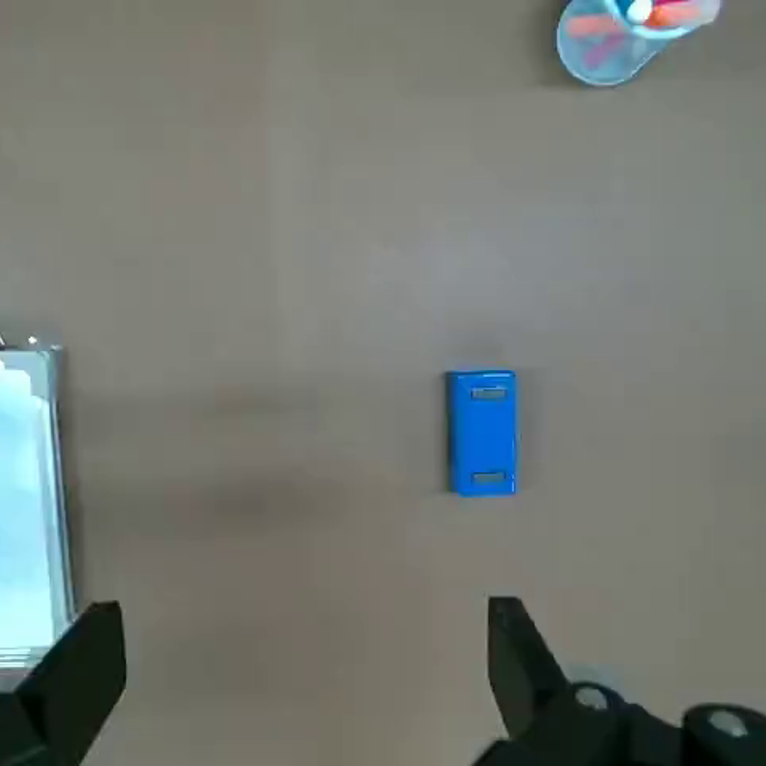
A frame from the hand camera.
Side to side, the width of the eraser is about 61 millimetres.
The overall length of the eraser works out to 110 millimetres.
Seen from the camera, the eraser lies at a depth of 527 millimetres.
